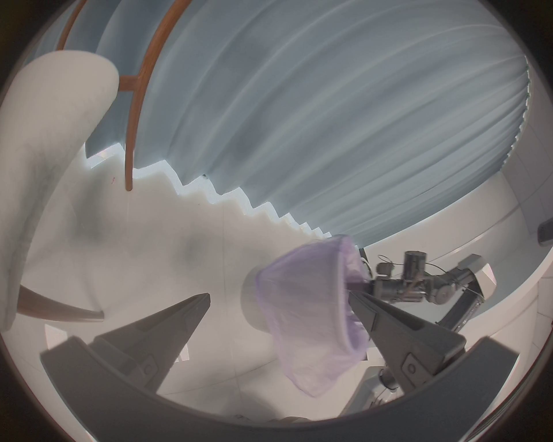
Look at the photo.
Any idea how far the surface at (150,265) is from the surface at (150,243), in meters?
Around 0.071m, point to point.
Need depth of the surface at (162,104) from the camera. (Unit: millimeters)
276mm or so.
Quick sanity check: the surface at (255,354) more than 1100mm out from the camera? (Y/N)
N
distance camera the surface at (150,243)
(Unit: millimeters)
Its depth is about 390mm.
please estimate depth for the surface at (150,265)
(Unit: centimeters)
Close to 36.6cm.
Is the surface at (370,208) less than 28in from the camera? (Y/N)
N
